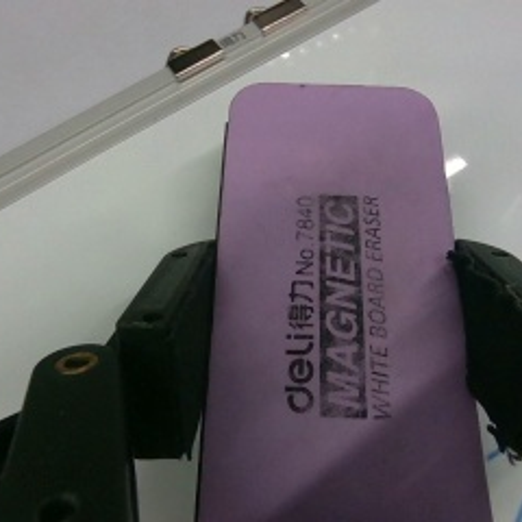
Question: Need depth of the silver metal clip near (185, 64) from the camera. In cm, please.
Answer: 15.8

